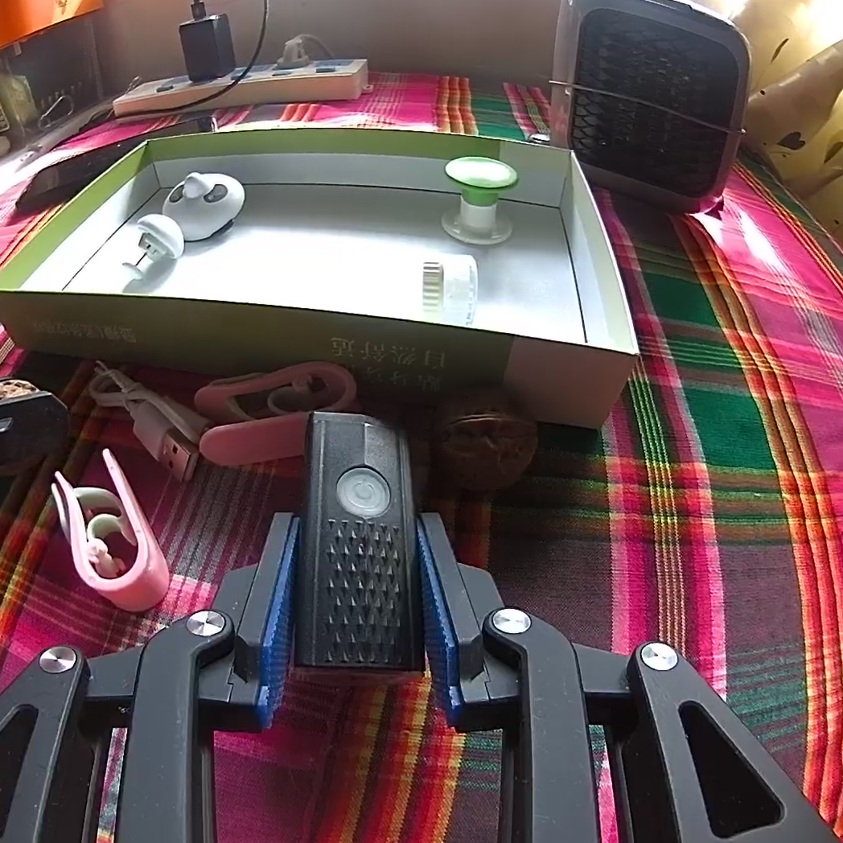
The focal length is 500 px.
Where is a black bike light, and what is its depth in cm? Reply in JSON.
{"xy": [361, 548], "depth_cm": 10.4}
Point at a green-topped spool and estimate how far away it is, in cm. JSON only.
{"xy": [478, 199], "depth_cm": 19.8}
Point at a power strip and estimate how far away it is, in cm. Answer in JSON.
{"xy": [243, 90], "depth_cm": 37.8}
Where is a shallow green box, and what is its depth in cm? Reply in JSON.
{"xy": [323, 339], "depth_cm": 13.8}
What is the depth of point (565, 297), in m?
0.184
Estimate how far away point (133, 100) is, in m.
0.391
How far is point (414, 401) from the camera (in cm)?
14.9
